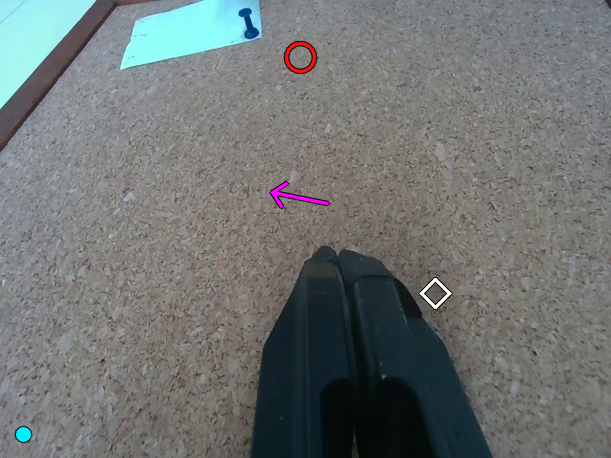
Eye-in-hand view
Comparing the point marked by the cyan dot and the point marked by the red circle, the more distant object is the point marked by the red circle.
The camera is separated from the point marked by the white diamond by 9.6 centimetres.
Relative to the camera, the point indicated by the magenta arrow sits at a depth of 12.5 centimetres.
